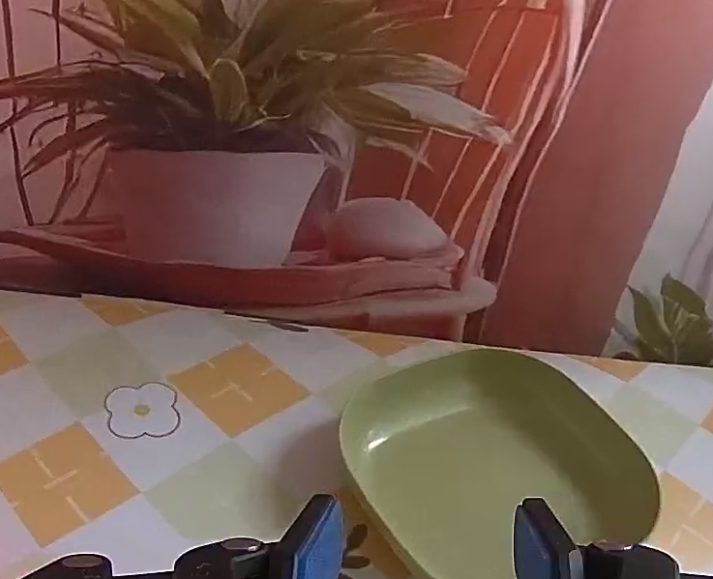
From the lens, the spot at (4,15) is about 13.7 inches away.
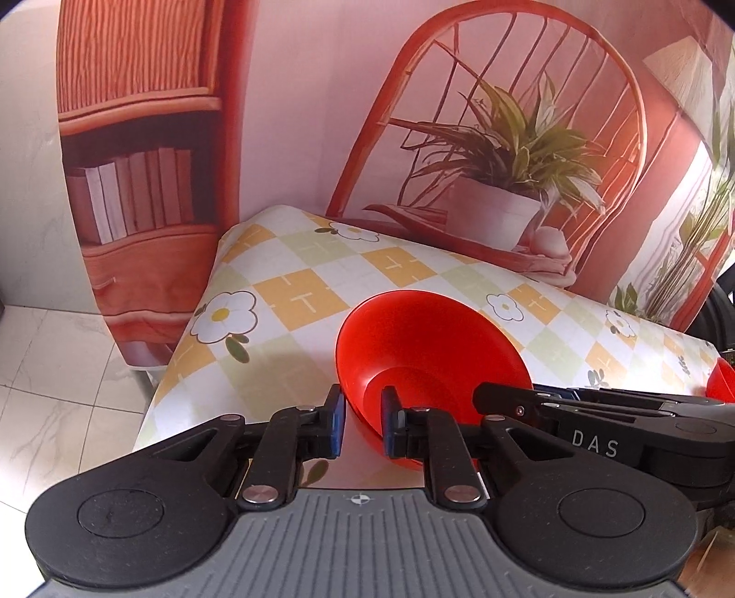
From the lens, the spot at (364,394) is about 7.3 inches away.
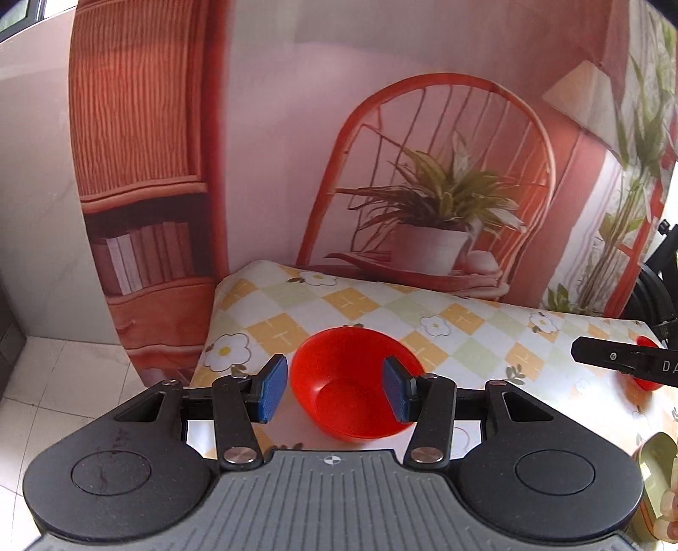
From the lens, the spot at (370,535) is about 1.5 inches away.
